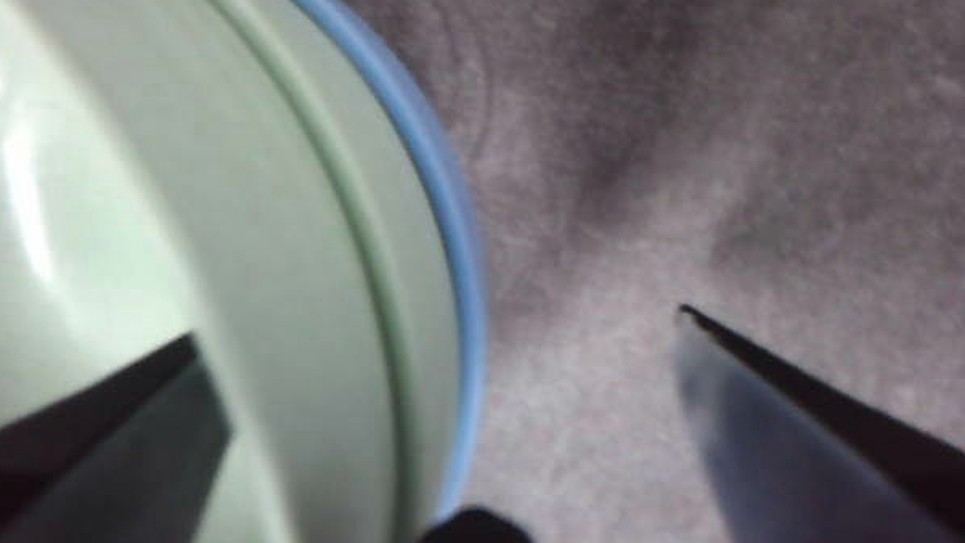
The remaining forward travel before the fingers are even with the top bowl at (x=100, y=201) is 0.032 m.
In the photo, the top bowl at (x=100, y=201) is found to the left of the gripper.
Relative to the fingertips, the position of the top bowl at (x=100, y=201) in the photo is higher.
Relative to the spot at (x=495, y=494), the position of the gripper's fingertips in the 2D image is higher.
